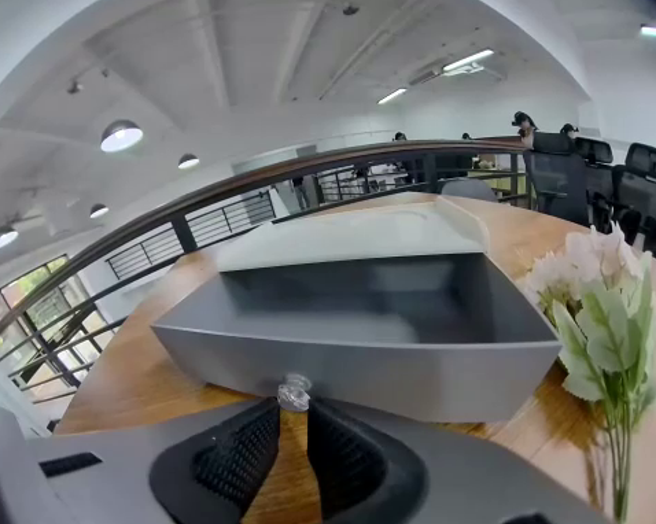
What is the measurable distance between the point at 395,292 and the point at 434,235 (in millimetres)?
60

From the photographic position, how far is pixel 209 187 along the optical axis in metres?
0.796

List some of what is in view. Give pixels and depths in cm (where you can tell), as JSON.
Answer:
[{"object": "drawer", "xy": [364, 366], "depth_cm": 9.9}, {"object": "small clear knob", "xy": [293, 390]}]

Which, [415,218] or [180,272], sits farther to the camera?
[180,272]

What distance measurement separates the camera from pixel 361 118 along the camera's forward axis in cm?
580.5

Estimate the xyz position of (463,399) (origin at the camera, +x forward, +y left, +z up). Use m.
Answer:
(0.094, -0.080, -0.073)

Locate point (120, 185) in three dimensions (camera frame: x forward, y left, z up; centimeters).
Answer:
(386.1, 535.2, 232.1)

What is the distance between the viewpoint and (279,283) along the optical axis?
0.713ft

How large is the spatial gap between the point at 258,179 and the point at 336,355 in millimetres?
906

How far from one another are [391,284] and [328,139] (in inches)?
263.35

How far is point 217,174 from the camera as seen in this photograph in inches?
199.70

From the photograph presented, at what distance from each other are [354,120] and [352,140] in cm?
61.2

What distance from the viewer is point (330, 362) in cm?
10.1

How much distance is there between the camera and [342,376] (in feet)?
0.334

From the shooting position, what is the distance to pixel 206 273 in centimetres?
45.7

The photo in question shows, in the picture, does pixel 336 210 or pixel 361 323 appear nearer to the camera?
pixel 361 323

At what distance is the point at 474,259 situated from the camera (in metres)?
0.162

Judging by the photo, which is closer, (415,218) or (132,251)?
(415,218)
